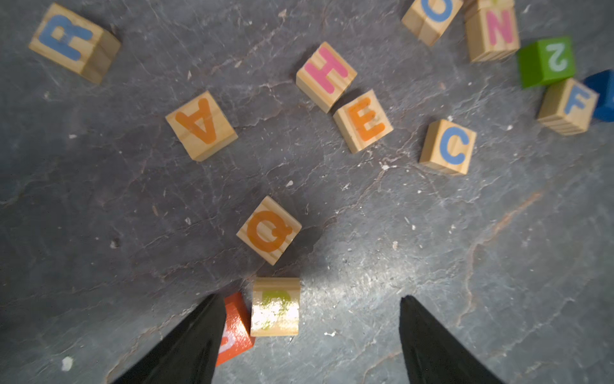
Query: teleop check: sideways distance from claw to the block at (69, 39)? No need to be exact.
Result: left 0.14 m
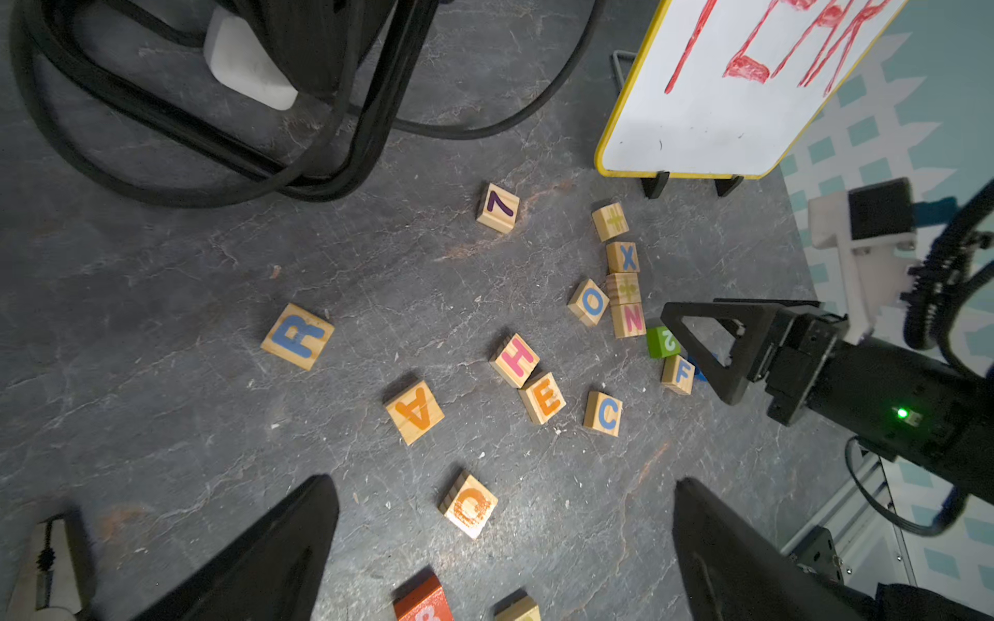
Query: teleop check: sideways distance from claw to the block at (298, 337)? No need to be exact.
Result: left 0.12 m
